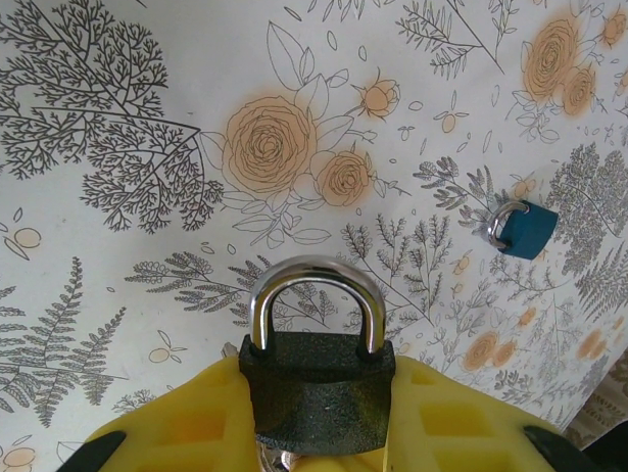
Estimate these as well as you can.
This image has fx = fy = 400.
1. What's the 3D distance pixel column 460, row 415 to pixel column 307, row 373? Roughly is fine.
3 centimetres
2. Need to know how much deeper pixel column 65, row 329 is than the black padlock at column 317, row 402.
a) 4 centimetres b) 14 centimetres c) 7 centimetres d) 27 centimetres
c
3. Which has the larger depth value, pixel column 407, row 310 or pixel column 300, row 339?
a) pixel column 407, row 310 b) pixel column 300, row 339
a
